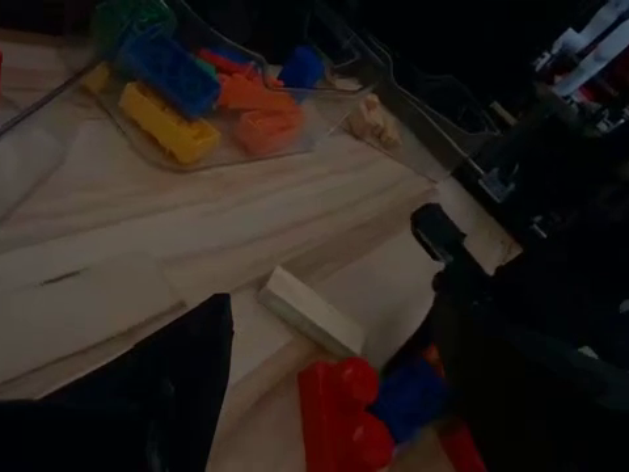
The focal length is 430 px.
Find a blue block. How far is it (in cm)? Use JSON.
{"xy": [161, 64], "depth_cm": 30.1}
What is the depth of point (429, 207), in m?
0.290
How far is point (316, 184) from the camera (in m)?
0.432
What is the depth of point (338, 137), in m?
0.548
